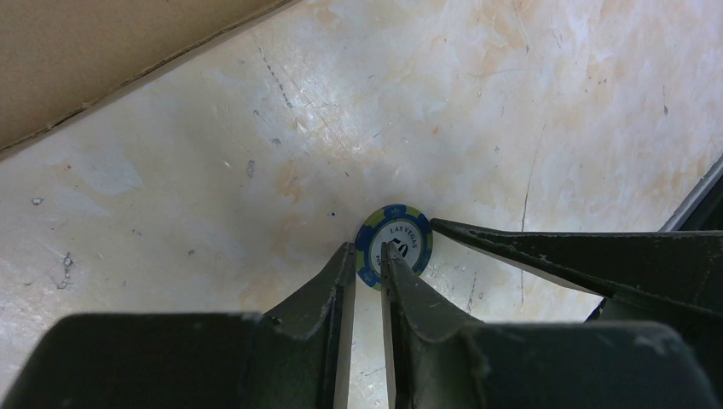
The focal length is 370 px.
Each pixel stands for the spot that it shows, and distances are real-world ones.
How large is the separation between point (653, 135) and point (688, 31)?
7.0 cm

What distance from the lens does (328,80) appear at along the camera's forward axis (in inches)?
5.34

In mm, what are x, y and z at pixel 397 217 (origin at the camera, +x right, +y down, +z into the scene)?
(13, 6, 158)

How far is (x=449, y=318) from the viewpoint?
0.075 m

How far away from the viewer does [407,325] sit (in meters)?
0.070

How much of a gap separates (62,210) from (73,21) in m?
0.052

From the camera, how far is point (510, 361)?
1.21 inches

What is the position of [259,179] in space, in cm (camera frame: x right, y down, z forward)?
(-3.8, -0.9, 13.1)

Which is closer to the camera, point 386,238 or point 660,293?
point 660,293

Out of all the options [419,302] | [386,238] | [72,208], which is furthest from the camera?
[386,238]

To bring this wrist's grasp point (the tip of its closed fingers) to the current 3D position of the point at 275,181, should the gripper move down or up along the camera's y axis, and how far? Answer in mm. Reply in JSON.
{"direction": "up", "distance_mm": 27}

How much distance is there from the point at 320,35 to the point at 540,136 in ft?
0.424

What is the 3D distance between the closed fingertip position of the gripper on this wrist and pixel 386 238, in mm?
13

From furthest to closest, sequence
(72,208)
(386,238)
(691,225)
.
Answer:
(691,225) → (386,238) → (72,208)

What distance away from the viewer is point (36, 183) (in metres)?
0.102

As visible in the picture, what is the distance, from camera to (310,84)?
0.133 metres

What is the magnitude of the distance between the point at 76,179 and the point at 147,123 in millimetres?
25

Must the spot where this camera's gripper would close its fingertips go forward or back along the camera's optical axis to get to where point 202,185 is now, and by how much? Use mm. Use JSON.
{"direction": "back", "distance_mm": 27}

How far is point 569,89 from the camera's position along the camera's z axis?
199 millimetres

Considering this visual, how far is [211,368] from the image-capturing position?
0.100 feet

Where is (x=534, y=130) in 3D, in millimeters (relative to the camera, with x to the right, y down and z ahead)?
(87, -39, 192)

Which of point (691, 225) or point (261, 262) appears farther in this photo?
point (691, 225)

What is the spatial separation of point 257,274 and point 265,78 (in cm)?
7.1

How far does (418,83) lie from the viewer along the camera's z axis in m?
0.154

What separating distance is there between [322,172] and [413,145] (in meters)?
0.043

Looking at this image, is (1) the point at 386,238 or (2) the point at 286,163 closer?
(2) the point at 286,163

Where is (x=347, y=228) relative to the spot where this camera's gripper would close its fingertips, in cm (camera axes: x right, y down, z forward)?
(-0.8, -0.9, 0.2)
